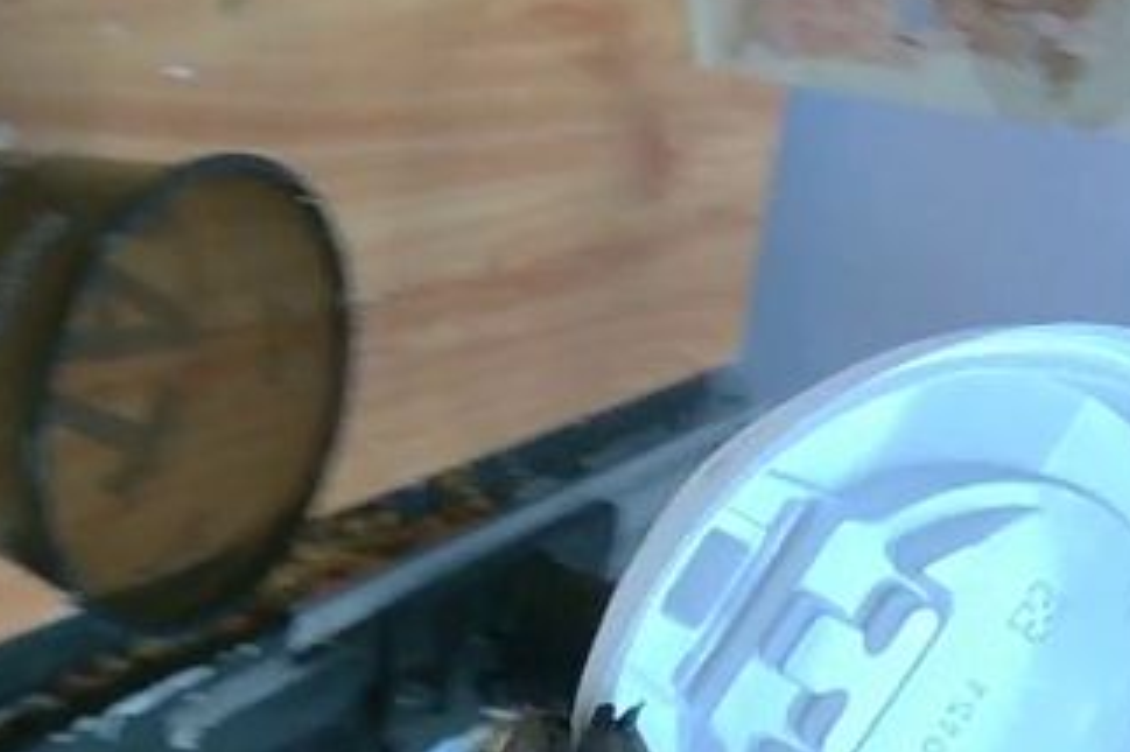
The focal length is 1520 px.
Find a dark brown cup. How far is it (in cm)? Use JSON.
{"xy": [43, 334], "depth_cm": 23.3}
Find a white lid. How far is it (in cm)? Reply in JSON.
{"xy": [981, 641], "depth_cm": 16.0}
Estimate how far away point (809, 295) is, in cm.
87.0
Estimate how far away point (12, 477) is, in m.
0.238
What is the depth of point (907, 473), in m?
0.154
